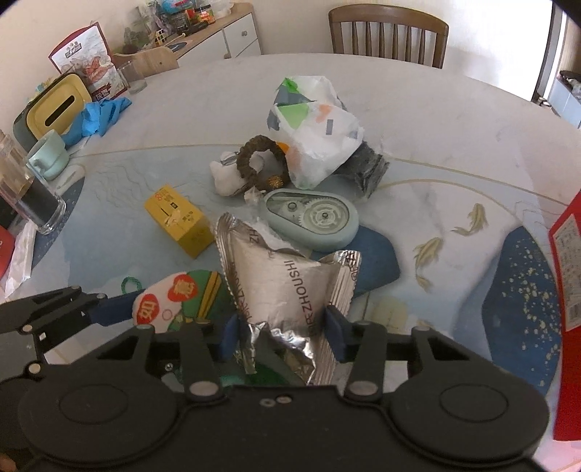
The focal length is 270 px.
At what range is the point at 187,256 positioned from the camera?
22.7 centimetres

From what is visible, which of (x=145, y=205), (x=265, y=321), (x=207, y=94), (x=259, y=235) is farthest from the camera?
(x=207, y=94)

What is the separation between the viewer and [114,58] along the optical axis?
0.492 m

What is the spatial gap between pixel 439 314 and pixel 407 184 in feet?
0.408

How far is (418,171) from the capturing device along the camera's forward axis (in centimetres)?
23.9

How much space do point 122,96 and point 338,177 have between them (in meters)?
0.603

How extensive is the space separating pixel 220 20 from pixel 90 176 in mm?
842

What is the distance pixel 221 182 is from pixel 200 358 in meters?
0.197

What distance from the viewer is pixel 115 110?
0.417 m

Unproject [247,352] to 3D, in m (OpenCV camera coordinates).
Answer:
(-0.019, 0.051, 0.124)

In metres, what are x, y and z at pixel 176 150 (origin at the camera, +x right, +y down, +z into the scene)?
(-0.142, -0.126, 0.315)

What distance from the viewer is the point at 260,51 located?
38.32 inches

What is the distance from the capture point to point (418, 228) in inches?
8.15

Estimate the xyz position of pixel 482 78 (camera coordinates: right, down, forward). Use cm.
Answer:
(85.3, -73.4, 75.6)

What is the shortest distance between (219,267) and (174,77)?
0.516 meters

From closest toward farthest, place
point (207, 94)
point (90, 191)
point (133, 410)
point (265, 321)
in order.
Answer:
point (133, 410)
point (265, 321)
point (90, 191)
point (207, 94)

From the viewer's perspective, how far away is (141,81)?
0.484m

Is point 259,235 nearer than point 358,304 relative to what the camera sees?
Yes

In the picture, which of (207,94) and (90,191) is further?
(207,94)

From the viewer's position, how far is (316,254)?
207 millimetres

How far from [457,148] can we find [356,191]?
148 mm

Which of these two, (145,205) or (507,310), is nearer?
(507,310)

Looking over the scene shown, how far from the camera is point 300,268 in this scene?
13.6 cm
